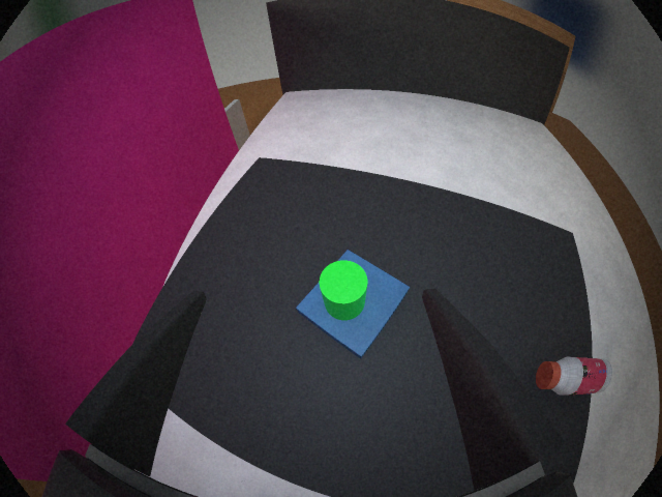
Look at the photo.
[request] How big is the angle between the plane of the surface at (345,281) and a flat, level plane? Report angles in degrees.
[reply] About 0 degrees.
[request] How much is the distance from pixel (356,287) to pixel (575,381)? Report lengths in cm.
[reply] About 25.8 centimeters.
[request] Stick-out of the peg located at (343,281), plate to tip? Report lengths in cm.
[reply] About 4.5 centimeters.
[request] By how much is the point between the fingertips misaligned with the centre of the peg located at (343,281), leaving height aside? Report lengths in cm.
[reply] About 4.9 centimeters.
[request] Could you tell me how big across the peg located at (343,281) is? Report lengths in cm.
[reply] About 4.0 centimeters.
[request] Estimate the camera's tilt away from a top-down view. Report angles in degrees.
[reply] About 35 degrees.
